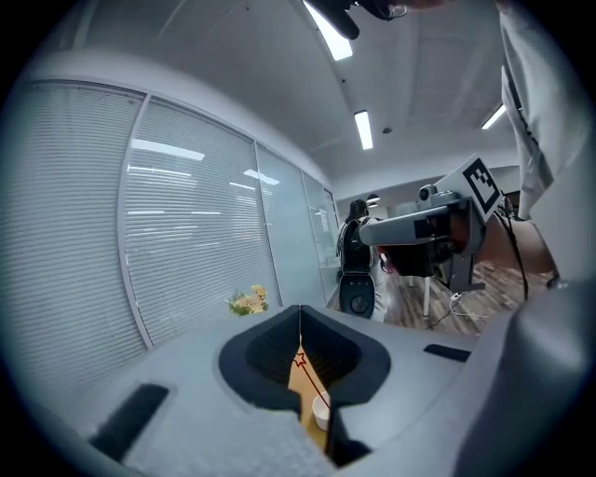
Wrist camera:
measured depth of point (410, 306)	1.50 m
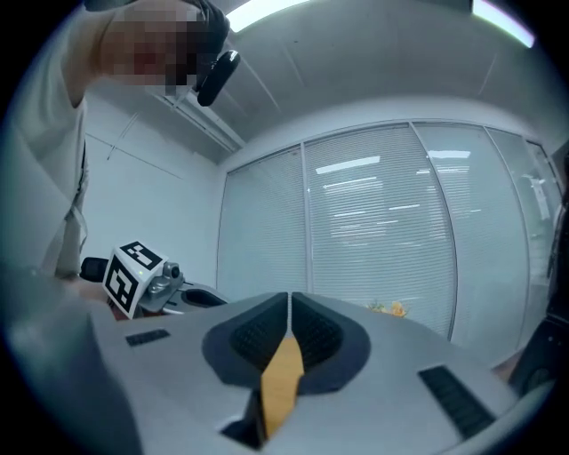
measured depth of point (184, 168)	1.32 m
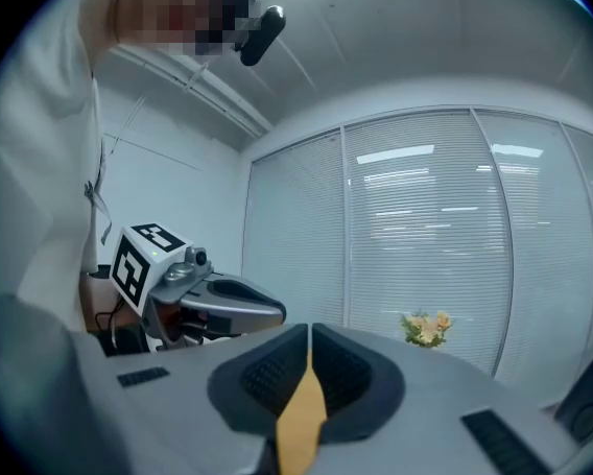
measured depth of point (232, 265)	1.54 m
